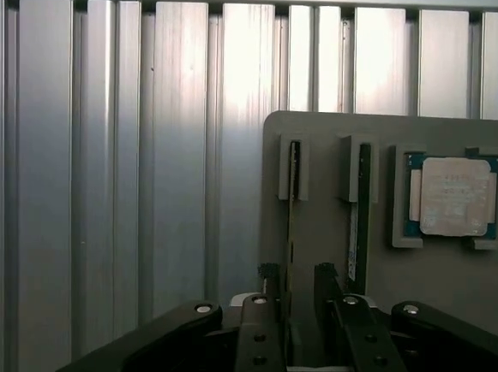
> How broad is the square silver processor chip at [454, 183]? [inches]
~1.5 inches.
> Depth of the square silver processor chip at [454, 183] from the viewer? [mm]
~184 millimeters.
